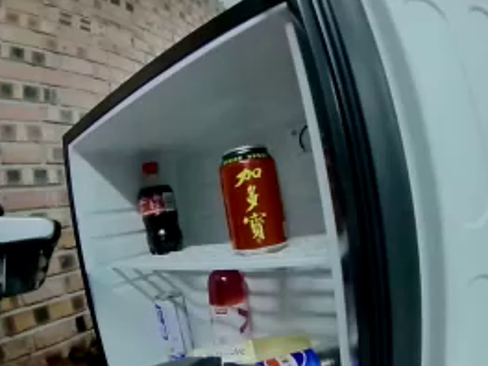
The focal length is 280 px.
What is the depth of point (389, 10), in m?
0.113
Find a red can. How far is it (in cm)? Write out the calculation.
Location: (250, 202)
Opposite edges: (225, 203), (280, 195)
Apparent span = √((280 - 225)² + (203 - 195)²) = 56 px
Physical span ≈ 6.2 cm
Distance from the camera = focal length × physical span / apparent span = 280 × 6.2 / 56 = 31.0 cm
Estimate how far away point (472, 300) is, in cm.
13.6
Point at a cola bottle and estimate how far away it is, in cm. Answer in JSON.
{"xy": [159, 209], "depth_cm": 45.5}
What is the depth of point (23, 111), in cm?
61.1
